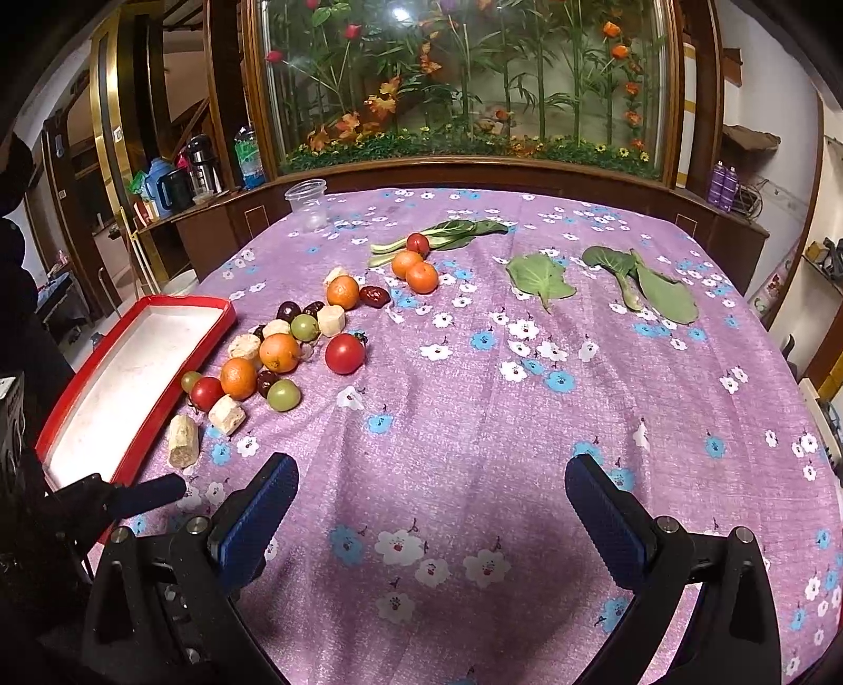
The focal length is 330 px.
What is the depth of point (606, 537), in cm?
7.2
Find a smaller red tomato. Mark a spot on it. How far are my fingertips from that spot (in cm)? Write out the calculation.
Where the fingertips would meet: pixel (432, 452), depth ≈ 12.9 cm
Smaller red tomato: pixel (343, 353), depth ≈ 25.1 cm
Forward = object depth − fingertip depth = 25.1 − 12.9 = 12.2 cm
Right of the fingertips ≈ -7.0 cm
Down from the fingertips ≈ -4.4 cm
Distance = √(forward² + right² + down²) = √(12.2² + (-7.0)² + (-4.4)²) = 14.7 cm
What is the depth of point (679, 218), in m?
1.004
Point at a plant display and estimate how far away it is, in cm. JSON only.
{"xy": [367, 98], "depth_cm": 98.3}
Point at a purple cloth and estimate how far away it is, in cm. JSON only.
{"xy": [431, 553], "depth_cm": 15.8}
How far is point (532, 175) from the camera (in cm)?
108.0
